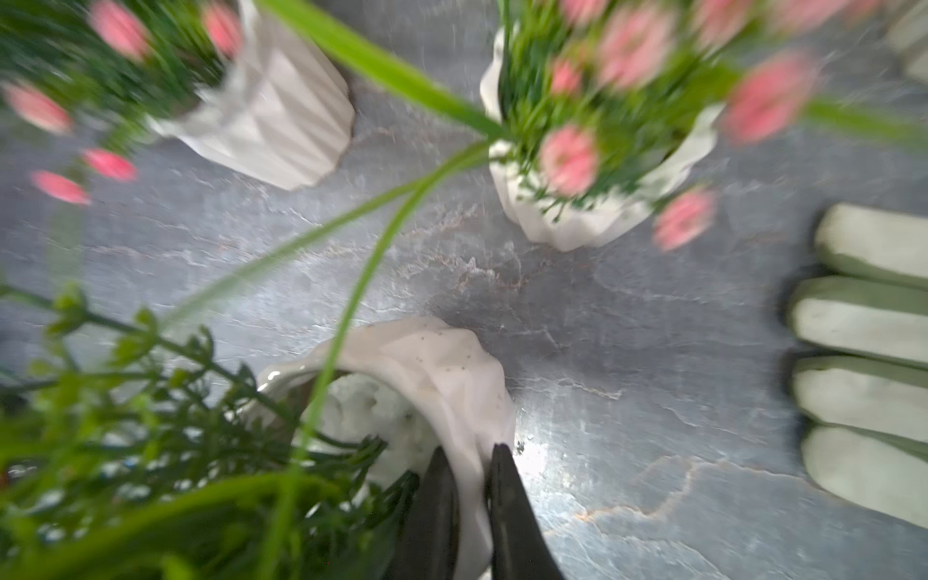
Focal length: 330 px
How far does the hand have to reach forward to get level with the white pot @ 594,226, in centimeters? about 6.5 cm
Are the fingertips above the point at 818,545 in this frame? yes
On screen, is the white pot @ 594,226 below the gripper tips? no
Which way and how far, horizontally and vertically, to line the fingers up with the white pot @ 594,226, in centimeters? right 5.1 cm; up 4.8 cm
